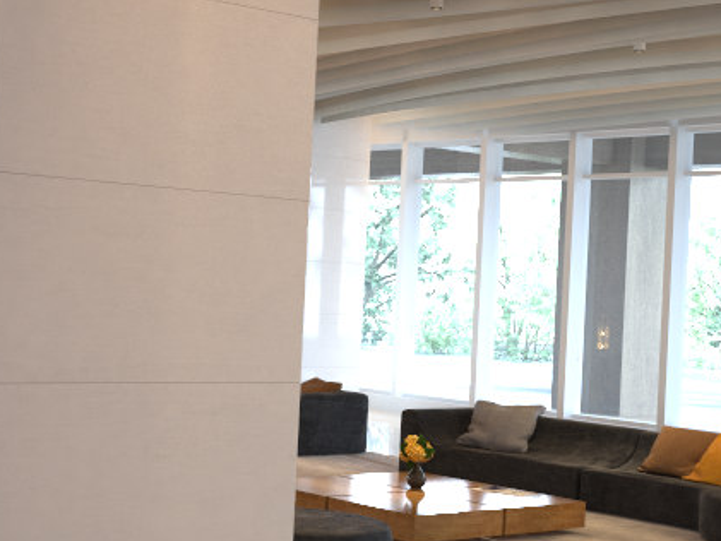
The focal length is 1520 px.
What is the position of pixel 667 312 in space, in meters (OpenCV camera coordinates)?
(3.29, 0.45, 16.75)

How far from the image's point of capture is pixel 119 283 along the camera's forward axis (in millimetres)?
4706

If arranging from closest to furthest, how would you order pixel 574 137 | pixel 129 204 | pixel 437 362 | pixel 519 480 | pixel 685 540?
pixel 129 204, pixel 685 540, pixel 519 480, pixel 574 137, pixel 437 362

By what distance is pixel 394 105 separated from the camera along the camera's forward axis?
16447 millimetres

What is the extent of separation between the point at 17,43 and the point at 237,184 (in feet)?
3.02

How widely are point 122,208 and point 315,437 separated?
945cm

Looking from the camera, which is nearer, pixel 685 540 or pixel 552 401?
pixel 685 540

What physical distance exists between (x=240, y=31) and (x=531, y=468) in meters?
7.36

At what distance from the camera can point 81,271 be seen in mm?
4609

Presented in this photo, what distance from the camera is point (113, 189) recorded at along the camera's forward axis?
15.4 feet

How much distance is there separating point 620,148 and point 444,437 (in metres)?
5.99

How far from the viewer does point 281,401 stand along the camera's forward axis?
5.17 m

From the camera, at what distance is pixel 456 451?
1237 centimetres

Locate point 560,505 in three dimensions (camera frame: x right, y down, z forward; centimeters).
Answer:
(131, 155, 1014)

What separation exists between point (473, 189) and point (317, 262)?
244 cm

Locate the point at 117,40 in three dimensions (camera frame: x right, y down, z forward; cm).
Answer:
(-76, -72, 468)

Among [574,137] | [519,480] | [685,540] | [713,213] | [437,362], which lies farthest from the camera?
[437,362]

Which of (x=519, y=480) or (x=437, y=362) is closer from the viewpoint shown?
(x=519, y=480)

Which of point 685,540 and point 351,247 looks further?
point 351,247

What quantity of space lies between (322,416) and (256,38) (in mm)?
9234

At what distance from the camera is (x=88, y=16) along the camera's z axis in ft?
15.1

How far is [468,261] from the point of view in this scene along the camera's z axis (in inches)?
757

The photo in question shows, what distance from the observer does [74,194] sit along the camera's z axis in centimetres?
459
